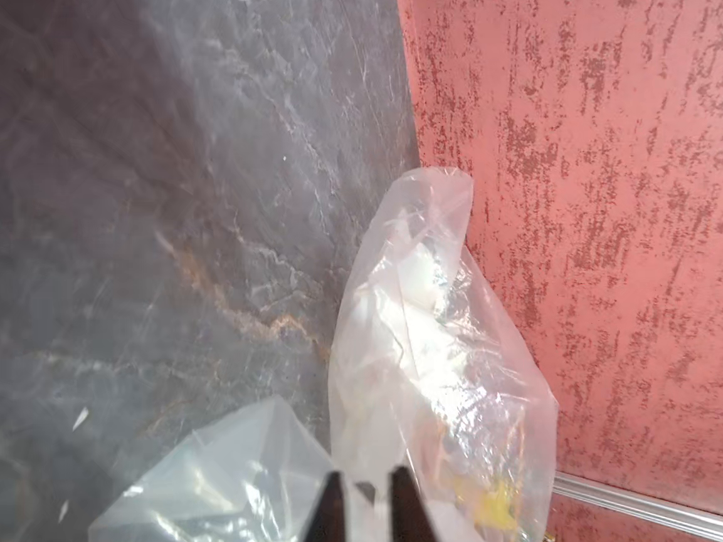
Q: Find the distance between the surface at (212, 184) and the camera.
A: 19.3 centimeters.
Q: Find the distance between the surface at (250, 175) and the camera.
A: 21.5 centimeters.
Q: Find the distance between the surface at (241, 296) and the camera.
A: 22.0 centimeters.
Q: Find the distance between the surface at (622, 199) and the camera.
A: 44.3 centimeters.
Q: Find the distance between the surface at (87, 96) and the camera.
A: 13.9 centimeters.
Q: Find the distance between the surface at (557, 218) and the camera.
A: 49.1 centimeters.
